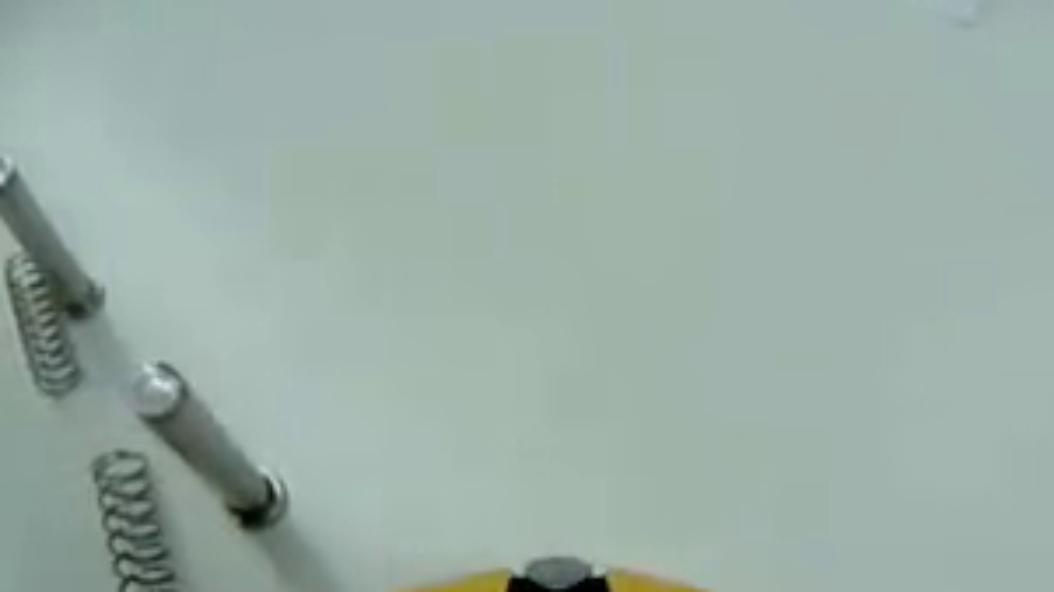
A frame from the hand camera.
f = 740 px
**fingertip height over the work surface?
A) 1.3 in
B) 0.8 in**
A) 1.3 in

